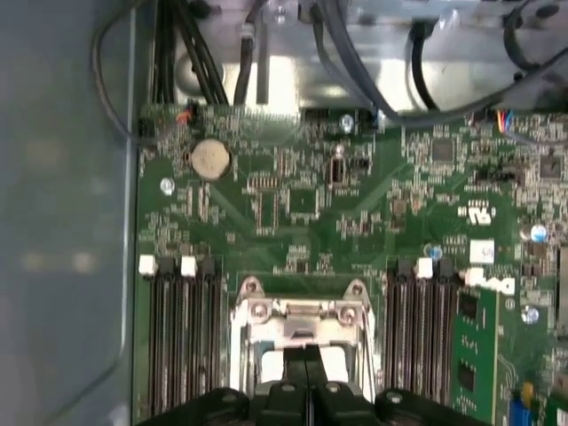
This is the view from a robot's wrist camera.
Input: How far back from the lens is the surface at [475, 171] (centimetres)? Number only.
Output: 18.6
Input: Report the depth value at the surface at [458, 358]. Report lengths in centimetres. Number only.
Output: 17.4
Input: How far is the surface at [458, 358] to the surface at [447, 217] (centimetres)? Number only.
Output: 7.1
